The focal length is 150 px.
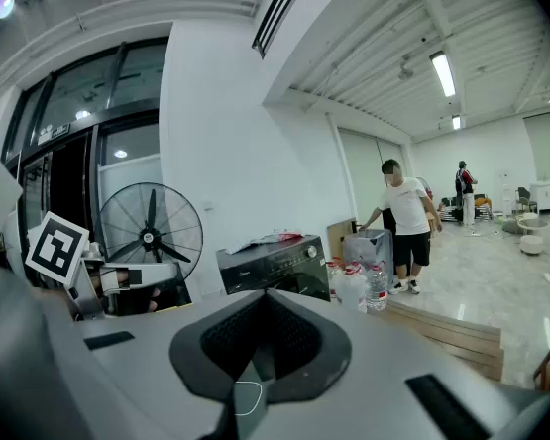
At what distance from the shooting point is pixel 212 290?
48.88 inches

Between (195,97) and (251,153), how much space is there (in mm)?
907

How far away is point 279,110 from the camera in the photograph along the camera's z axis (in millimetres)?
1659

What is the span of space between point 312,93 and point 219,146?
5.314 ft

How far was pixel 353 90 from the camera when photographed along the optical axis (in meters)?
1.726

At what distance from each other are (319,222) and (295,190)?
497mm

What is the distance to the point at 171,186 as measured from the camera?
44.92 inches

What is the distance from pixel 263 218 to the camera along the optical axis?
151.2 centimetres

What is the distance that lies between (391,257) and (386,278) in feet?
1.995

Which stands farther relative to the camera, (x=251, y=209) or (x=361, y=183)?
(x=361, y=183)

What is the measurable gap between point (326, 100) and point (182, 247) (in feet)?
8.800

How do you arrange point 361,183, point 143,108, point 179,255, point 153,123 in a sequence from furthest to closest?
1. point 361,183
2. point 153,123
3. point 143,108
4. point 179,255

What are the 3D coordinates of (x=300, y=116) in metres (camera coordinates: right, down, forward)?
(0.367, -1.411, 1.796)

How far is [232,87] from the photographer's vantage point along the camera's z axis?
1397mm

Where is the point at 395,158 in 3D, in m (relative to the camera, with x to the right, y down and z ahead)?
(3.304, -1.653, 3.312)

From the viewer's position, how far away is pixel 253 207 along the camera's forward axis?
1473 mm

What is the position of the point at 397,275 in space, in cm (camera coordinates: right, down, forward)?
(161.7, 73.5, 161.6)

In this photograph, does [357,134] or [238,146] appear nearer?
[238,146]

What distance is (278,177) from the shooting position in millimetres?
1605

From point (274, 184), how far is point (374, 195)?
225.5 centimetres

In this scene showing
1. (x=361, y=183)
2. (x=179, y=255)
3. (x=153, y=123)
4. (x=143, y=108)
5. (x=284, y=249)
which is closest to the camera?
(x=284, y=249)

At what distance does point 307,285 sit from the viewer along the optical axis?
2.578 ft

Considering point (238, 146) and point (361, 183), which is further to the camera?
point (361, 183)
